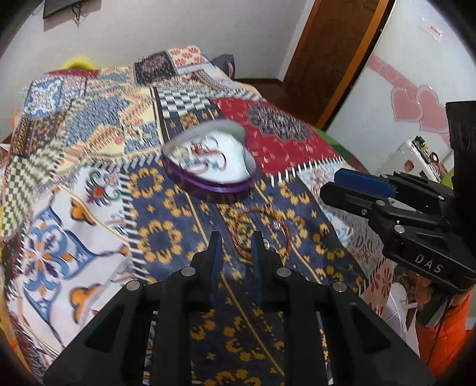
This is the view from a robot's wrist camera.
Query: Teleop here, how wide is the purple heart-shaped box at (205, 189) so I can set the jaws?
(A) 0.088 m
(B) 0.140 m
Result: (A)
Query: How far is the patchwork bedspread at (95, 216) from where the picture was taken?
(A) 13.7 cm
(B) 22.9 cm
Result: (A)
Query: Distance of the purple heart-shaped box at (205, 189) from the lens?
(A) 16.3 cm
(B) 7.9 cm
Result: (A)
